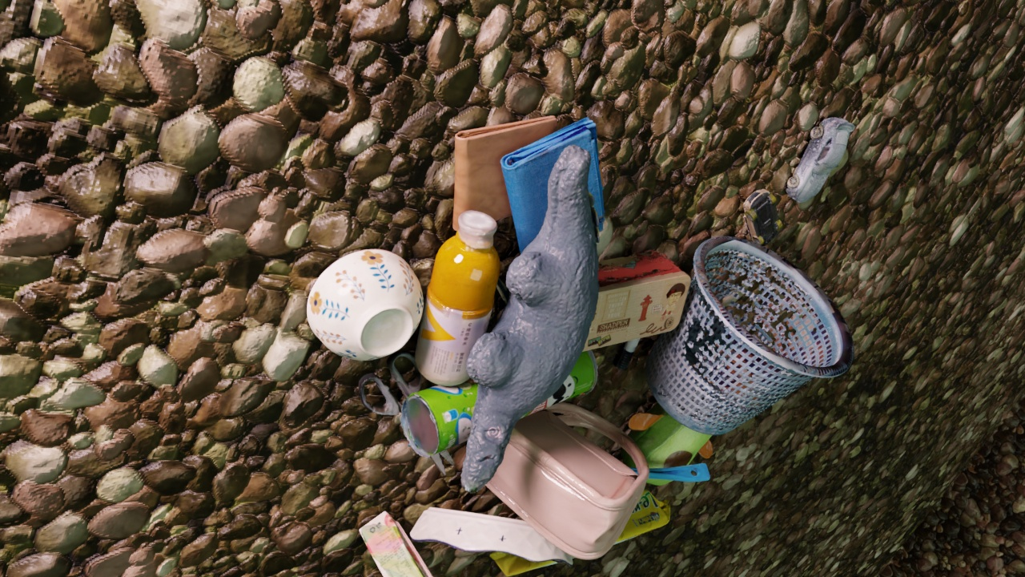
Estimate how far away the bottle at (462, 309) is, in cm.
73.6
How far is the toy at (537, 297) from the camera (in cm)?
73.6
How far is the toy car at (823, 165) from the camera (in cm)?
98.3
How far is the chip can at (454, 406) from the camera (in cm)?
83.4
